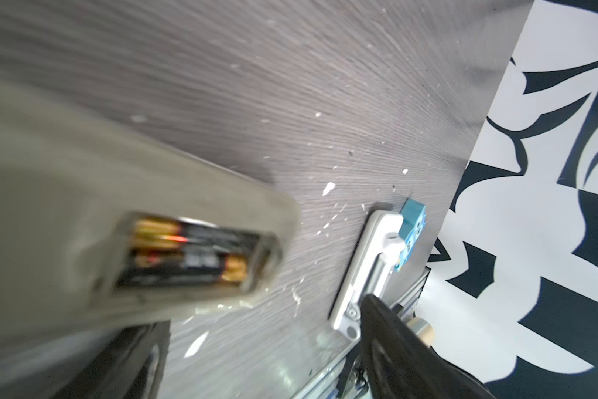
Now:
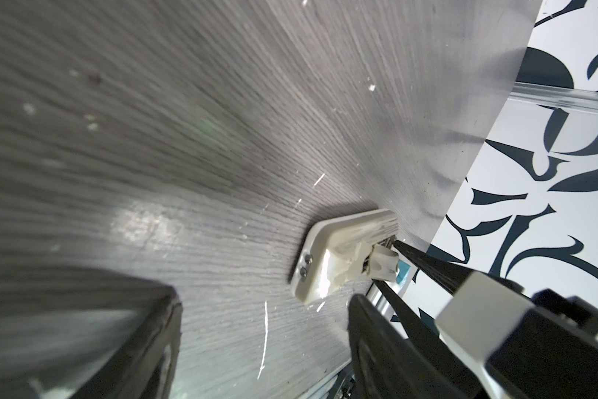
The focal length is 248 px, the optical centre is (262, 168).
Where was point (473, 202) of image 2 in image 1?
[526, 90]
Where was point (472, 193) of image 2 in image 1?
[523, 78]
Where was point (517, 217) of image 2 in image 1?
out of view
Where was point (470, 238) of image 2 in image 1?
[525, 141]
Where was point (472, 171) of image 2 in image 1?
[520, 48]
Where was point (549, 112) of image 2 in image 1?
out of view
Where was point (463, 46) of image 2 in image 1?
out of view
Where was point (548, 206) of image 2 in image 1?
out of view
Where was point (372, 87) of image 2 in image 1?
out of view
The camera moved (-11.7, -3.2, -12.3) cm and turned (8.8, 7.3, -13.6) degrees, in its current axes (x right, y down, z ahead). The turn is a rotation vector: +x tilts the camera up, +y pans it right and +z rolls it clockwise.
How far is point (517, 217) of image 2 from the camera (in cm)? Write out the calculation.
In image 1: out of view, so can't triangulate
Depth by eye ≈ 63.6 cm
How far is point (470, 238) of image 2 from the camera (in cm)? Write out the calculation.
In image 1: (525, 141)
Lens distortion: small
Corrected for the turn = (525, 141) rotated by (-8.8, -7.3, 13.6) degrees = (463, 233)
Disparity in x = 463 − 470 = -7 px, too small to triangulate
Depth by eye ≈ 67.6 cm
